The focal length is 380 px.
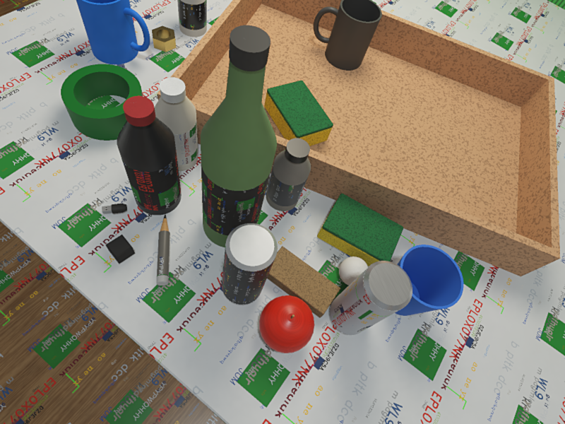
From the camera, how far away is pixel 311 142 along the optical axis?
0.615m

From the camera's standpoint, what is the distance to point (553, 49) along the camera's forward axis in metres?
0.900

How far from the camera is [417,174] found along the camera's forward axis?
0.635m

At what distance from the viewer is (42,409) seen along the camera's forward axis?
3.240 feet

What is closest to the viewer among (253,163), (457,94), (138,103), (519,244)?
(253,163)

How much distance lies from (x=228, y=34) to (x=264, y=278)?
0.474 m

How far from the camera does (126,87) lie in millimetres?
582

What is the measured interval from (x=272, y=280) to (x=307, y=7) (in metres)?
0.570

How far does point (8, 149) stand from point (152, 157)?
272 millimetres

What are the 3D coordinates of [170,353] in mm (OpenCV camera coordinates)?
(-131, 166, 441)

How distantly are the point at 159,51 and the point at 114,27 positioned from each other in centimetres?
9.9

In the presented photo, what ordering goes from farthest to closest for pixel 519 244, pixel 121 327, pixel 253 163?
pixel 519 244, pixel 121 327, pixel 253 163

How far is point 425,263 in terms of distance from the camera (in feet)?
1.635

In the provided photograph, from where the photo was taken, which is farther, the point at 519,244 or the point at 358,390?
the point at 519,244

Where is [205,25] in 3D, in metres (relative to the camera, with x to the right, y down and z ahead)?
(-0.144, -0.350, 0.707)

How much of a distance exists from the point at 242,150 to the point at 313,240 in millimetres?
238

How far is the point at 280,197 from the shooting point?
0.528m

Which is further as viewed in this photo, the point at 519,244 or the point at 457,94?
the point at 457,94

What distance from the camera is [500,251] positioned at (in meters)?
0.544

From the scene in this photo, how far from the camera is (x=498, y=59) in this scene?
711 millimetres

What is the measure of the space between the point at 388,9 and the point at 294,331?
778 millimetres

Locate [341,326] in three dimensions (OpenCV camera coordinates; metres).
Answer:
(0.074, 0.143, 0.470)

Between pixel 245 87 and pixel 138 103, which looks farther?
pixel 138 103
